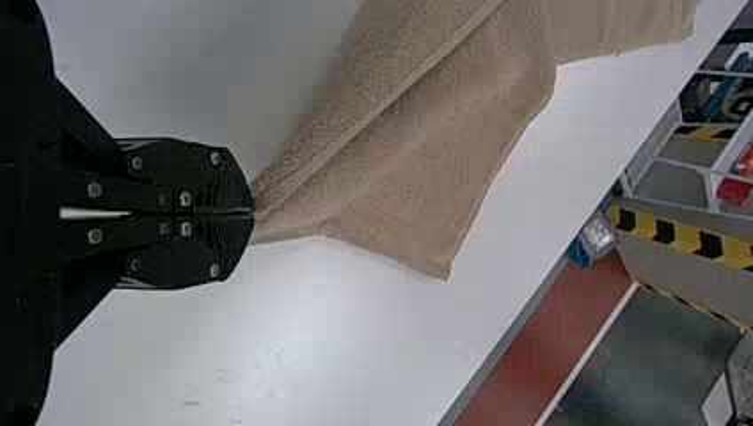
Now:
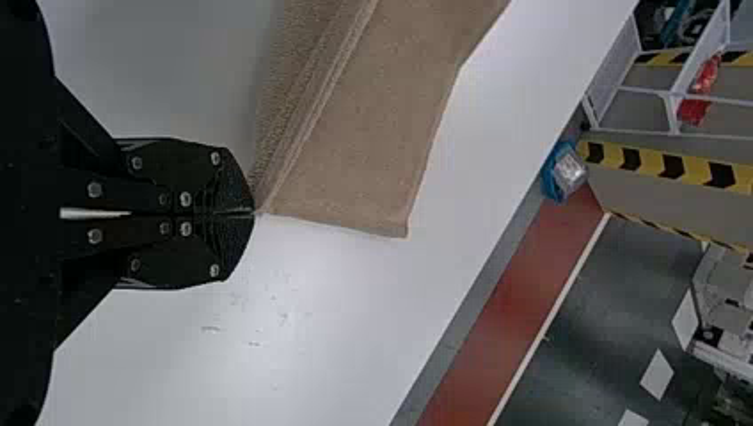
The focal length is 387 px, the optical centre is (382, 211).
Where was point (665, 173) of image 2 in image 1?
[701, 251]
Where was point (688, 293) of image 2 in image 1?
[722, 377]
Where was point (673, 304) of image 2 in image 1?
[705, 387]
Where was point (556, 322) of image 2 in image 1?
[571, 392]
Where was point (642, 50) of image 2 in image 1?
[682, 122]
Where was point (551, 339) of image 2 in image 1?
[565, 409]
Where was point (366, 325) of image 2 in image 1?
[361, 407]
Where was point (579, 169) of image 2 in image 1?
[608, 235]
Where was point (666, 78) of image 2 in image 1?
[708, 155]
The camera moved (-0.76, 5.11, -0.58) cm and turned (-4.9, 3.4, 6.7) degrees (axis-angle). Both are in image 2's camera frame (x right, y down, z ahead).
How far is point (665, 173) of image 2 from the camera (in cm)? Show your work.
Match in image 1: (701, 251)
Lens distortion: small
With the camera's turn undone = (701, 251) rotated by (4.9, -3.4, -6.7) degrees = (664, 182)
Parallax in y = 182 - 173 = 9 px, too small to triangulate
Depth by eye ~ 190.4 cm
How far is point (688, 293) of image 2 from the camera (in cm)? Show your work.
Match in image 1: (722, 377)
Lens distortion: small
With the camera's turn undone = (722, 377) rotated by (4.9, -3.4, -6.7) degrees = (689, 296)
Parallax in y = 296 - 293 = 3 px, too small to triangulate
Depth by eye ~ 541.2 cm
